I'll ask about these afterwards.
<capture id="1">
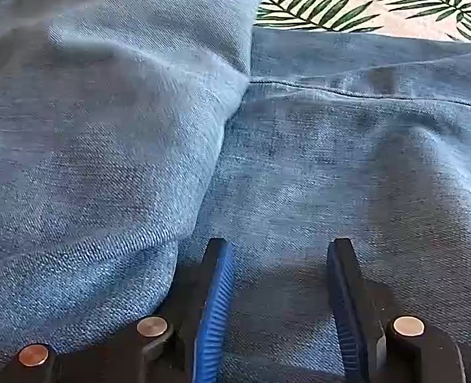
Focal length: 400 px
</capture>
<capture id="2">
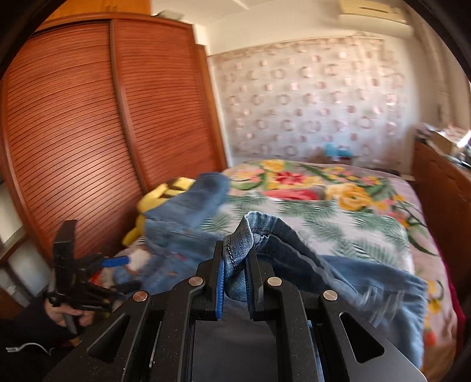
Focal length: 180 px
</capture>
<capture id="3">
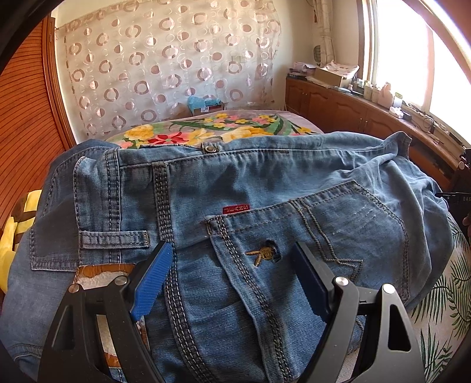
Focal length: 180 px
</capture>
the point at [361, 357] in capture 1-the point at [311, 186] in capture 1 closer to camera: The point at [361, 357] in capture 1
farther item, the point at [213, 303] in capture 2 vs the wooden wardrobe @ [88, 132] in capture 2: The wooden wardrobe @ [88, 132] in capture 2
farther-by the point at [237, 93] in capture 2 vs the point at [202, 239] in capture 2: 1644 mm
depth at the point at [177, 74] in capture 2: 988 mm
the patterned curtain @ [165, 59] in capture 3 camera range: 1242 mm
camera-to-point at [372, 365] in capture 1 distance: 73 mm
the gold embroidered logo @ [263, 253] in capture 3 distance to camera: 104 mm
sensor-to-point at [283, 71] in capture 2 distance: 1609 mm
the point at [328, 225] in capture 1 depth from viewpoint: 137 mm
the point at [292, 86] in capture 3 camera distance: 1649 mm
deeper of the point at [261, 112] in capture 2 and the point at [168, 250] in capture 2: The point at [261, 112] in capture 2
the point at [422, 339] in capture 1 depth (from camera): 74 mm
